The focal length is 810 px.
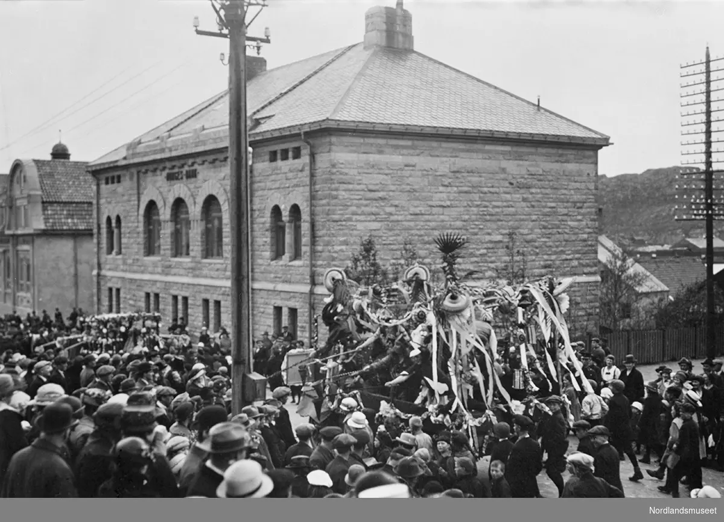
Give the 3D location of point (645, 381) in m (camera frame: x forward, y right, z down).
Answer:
(22.75, 8.02, 3.39)

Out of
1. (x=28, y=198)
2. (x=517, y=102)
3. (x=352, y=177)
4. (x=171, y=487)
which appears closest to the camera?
(x=171, y=487)

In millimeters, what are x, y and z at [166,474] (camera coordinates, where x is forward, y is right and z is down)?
(6254, -1516, 1659)

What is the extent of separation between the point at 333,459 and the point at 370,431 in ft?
5.83

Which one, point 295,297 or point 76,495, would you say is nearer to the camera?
point 76,495

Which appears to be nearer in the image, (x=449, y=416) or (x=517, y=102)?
(x=449, y=416)

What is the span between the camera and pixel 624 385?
1254cm

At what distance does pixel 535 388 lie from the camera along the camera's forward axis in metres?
13.6

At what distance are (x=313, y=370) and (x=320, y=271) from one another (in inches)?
319

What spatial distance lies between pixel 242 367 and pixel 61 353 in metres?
8.13

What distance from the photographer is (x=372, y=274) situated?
23672 millimetres

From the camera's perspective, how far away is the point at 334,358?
15031 mm

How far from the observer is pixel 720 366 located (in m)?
15.5

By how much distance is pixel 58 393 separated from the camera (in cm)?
853

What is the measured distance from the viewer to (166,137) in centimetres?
3275

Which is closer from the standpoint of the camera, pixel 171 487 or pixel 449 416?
pixel 171 487

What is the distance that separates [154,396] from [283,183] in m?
15.5

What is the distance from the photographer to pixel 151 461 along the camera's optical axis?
620 cm

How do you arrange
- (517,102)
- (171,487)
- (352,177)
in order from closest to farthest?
(171,487) → (352,177) → (517,102)

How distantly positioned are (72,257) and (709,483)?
36424 millimetres

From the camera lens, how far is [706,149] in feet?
81.0

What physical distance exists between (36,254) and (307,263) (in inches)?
908

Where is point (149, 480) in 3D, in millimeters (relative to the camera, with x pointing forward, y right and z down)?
(6203, -1638, 1692)
